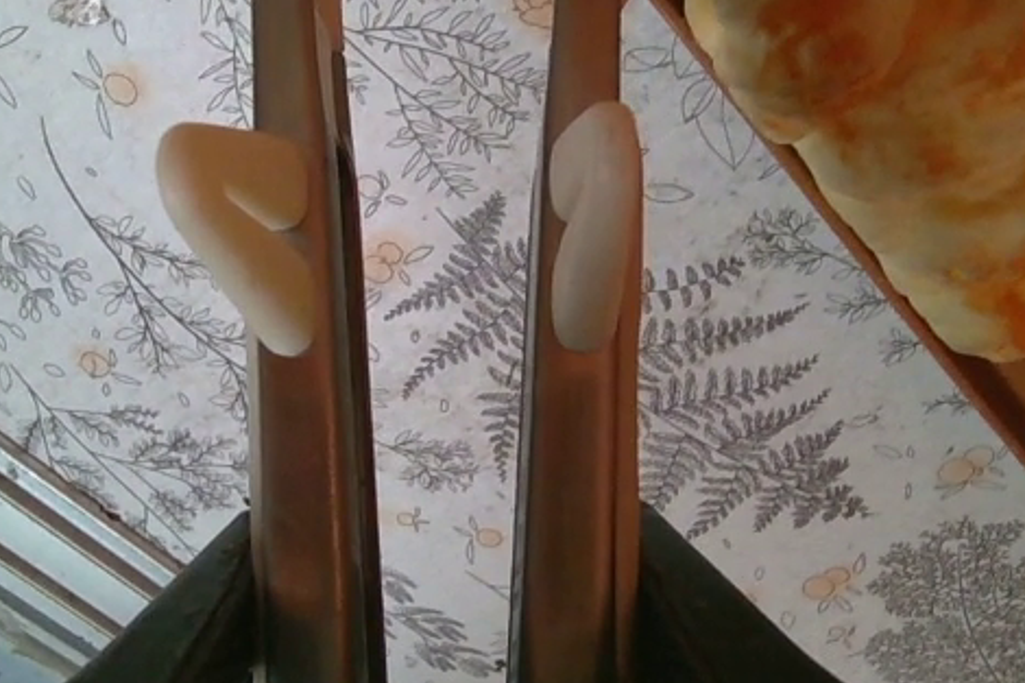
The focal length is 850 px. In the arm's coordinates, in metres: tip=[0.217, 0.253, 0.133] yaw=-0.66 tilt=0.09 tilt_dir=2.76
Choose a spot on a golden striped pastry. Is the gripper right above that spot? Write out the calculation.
Golden striped pastry: pixel (912, 36)
Where the gripper would land: (479, 148)
Gap right in the image ≈ 0.072 m
Gap up in the image ≈ 0.039 m
Image right, in the arm's axes = (cos(yaw), sin(yaw)) = (cos(-0.66), sin(-0.66)) = (0.790, -0.613)
Image up, in the arm's axes = (-sin(yaw), cos(yaw)) = (0.613, 0.790)
Move = gap right · image right + gap up · image up = 0.072 · (0.790, -0.613) + 0.039 · (0.613, 0.790) = (0.081, -0.013) m
Target = tip + move = (0.217, 0.253) + (0.081, -0.013) = (0.298, 0.240) m
Distance to move = √(0.081² + (-0.013)²) = 0.082 m
Lined up (within 0.02 m)? 0.082 ≥ 0.02, so no
